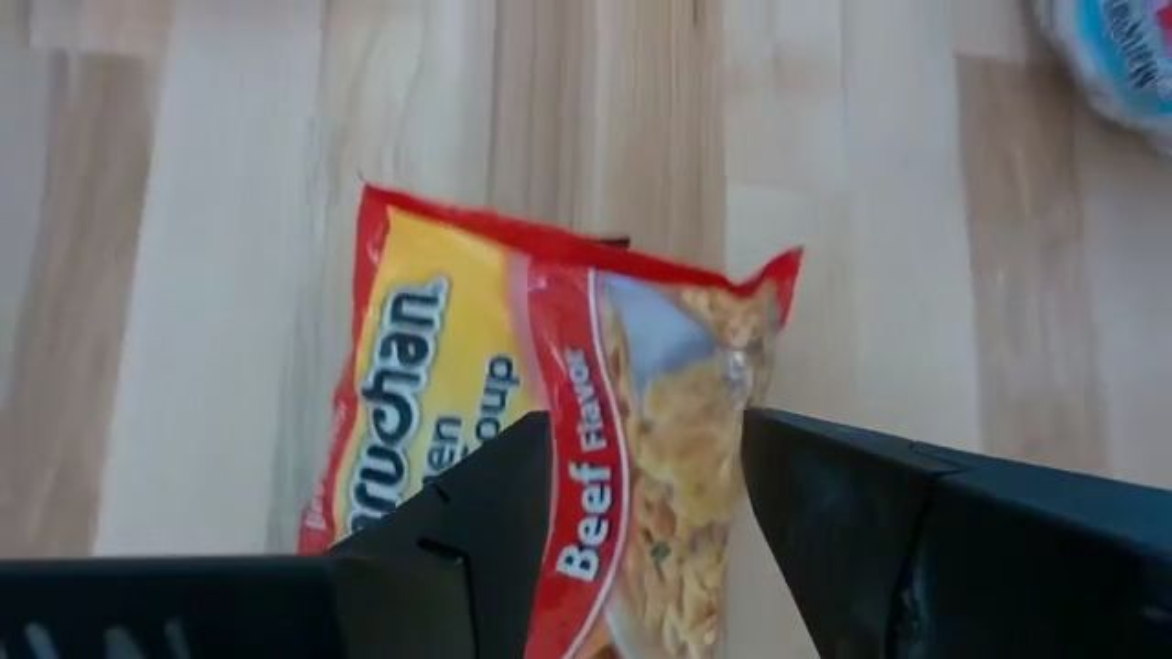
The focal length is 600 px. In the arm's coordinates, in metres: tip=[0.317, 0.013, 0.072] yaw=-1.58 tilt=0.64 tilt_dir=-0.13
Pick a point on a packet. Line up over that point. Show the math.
Packet: pixel (632, 449)
Spot straight below the gripper: (624, 454)
Offset right in the picture ~ 0.002 m
Offset up in the picture ~ 0.002 m
Picture right, in the arm's axes = (cos(yaw), sin(yaw)) = (cos(-1.58), sin(-1.58)) = (-0.009, -1.000)
Picture up, in the arm's axes = (-sin(yaw), cos(yaw)) = (1.000, -0.009)
Move = offset right * picture right + offset up * picture up = 0.002 * (-0.009, -1.000) + 0.002 * (1.000, -0.009) = (0.002, -0.002) m
Goal = tip + move = (0.317, 0.013) + (0.002, -0.002) = (0.319, 0.011) m
Distance to move = sqrt(0.002**2 + (-0.002)**2) = 0.003 m
Lined up to begin with (within 0.02 m)? 0.003 < 0.02, so yes
